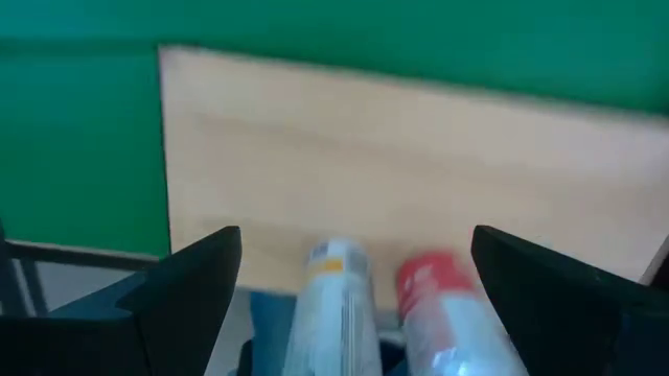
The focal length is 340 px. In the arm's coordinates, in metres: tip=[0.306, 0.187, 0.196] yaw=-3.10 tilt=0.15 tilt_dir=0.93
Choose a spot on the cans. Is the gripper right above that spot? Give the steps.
Cans: at (337, 303)
Going straight down, the gripper lands at: (369, 118)
Gap right in the image: about -0.015 m
Gap up in the image: about -0.093 m
Image right, in the arm's axes = (cos(yaw), sin(yaw)) = (cos(-3.10), sin(-3.10)) = (-0.999, -0.042)
Image up, in the arm's axes = (-sin(yaw), cos(yaw)) = (0.042, -0.999)
Move = gap right * image right + gap up * image up = -0.015 * (-0.999, -0.042) + (-0.093) * (0.042, -0.999) = (0.011, 0.094) m
New position = tip + move = (0.306, 0.187) + (0.011, 0.094) = (0.317, 0.281) m
Length of the move = sqrt(0.011^2 + 0.094^2) = 0.095 m
Lined up (within 0.02 m)? 0.095 >= 0.02, so no
